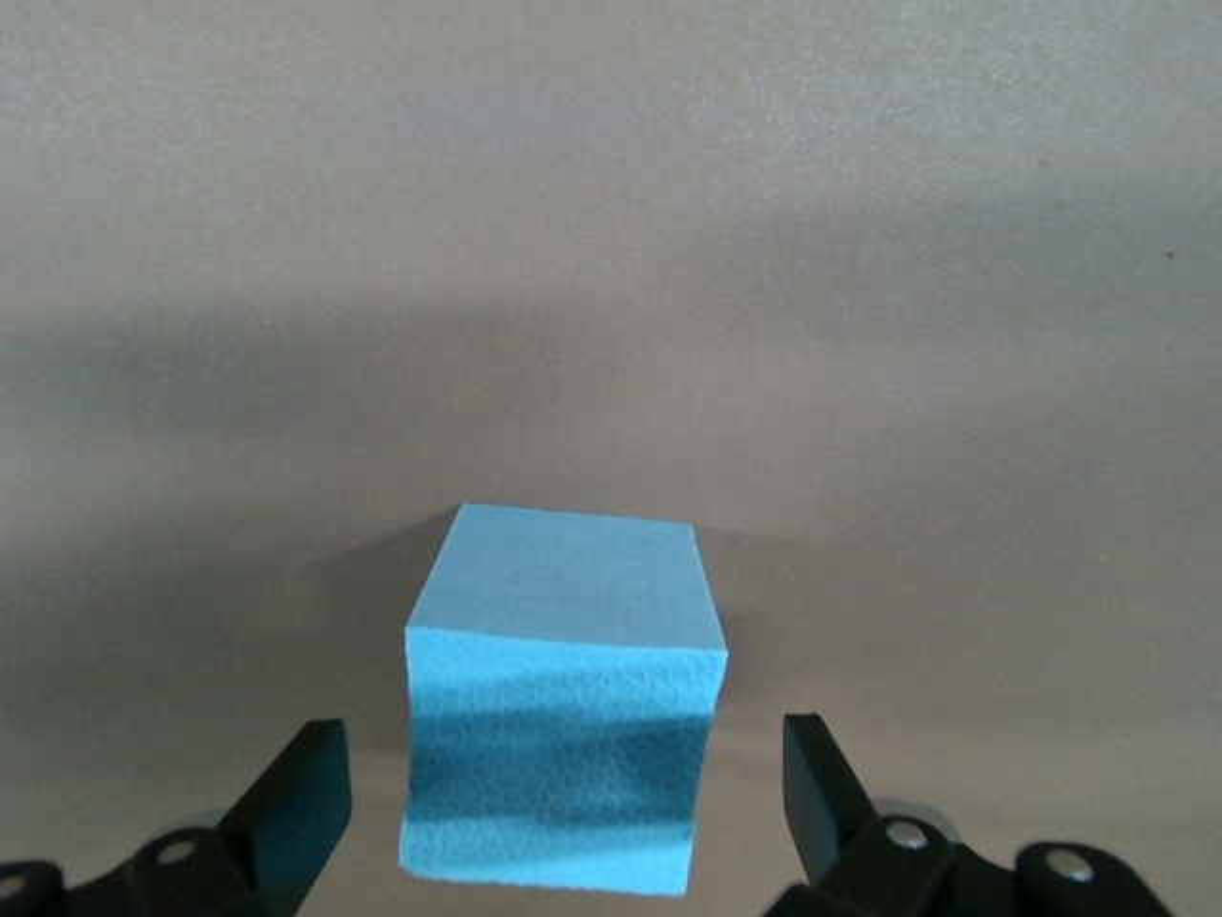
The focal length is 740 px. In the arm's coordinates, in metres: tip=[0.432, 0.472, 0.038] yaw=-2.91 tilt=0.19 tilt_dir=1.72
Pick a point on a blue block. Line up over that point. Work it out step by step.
Blue block: at (566, 648)
Spot straight below the gripper: (567, 730)
Error right in the image ≈ 0.003 m
Error up in the image ≈ 0.034 m
Image right, in the arm's axes = (cos(yaw), sin(yaw)) = (cos(-2.91), sin(-2.91)) = (-0.973, -0.230)
Image up, in the arm's axes = (-sin(yaw), cos(yaw)) = (0.230, -0.973)
Move = error right × image right + error up × image up = 0.003 × (-0.973, -0.230) + 0.034 × (0.230, -0.973) = (0.005, -0.034) m
Target = tip + move = (0.432, 0.472) + (0.005, -0.034) = (0.437, 0.438) m
Length of the move = √(0.005² + (-0.034)²) = 0.034 m
Lined up before moving (within 0.02 m)? 0.034 ≥ 0.02, so no
